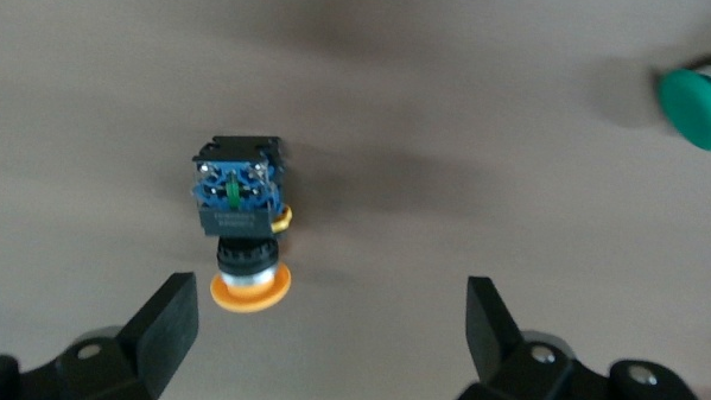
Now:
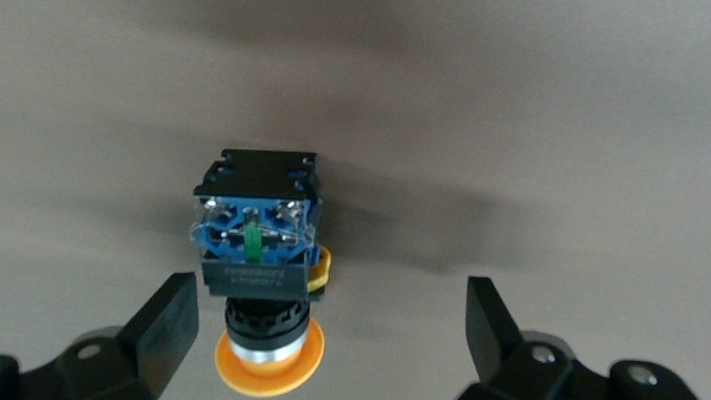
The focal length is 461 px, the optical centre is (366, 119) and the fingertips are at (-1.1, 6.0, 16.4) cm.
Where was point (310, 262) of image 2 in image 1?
[274, 210]
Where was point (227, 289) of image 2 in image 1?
[216, 230]
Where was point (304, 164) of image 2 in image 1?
[269, 143]
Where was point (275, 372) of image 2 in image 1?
[252, 293]
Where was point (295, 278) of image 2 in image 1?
[262, 220]
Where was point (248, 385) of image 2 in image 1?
[233, 302]
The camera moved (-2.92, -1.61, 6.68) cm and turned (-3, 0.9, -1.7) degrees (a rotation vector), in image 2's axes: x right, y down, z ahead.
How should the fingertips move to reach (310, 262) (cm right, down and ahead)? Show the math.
Same point in image 1: (274, 210)
Lens distortion: small
Without the rotation = (274, 210) rotated by (3, -0.9, 1.7) degrees = (265, 183)
Parallax in y = 183 - 262 = -79 px
Pixels from centre = 183 - 119 = 64 px
Depth = (focal length * move down - pixels from centre * move ahead) / parallax = (461 * (-1.61) - 64 * 6.68) / (-79) = (-742.21 - 427.52) / (-79) = -1169.73 / (-79) = 14.8 cm
Right of the camera = (x - centre x) * depth / focal length = (310 - 366) * 14.8 / 461 = -1.8 cm
Down from the camera = (y - centre y) * depth / focal length = (262 - 119) * 14.8 / 461 = 4.6 cm
Offset = (right, down, depth) - fingertips = (-1.8, 4.6, 14.8) - (-1.1, 6.0, 16.4) = (-0.7, -1.4, -1.6) cm
If I closed now, would that point be between the fingertips? maybe
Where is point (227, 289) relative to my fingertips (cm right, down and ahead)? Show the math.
Same point in image 1: (216, 230)
Lens distortion: small
Without the rotation = (216, 230) rotated by (3, -0.9, 1.7) degrees = (207, 201)
Parallax in y = 201 - 289 = -88 px
Pixels from centre = 201 - 119 = 82 px
Depth = (focal length * move down - pixels from centre * move ahead) / parallax = (461 * (-1.61) - 82 * 6.68) / (-88) = (-742.21 - 547.76) / (-88) = -1289.97 / (-88) = 14.7 cm
Right of the camera = (x - centre x) * depth / focal length = (227 - 366) * 14.7 / 461 = -4.4 cm
Down from the camera = (y - centre y) * depth / focal length = (289 - 119) * 14.7 / 461 = 5.4 cm
Offset = (right, down, depth) - fingertips = (-4.4, 5.4, 14.7) - (-1.1, 6.0, 16.4) = (-3.3, -0.6, -1.7) cm
If I closed now, would that point be between the fingertips? maybe
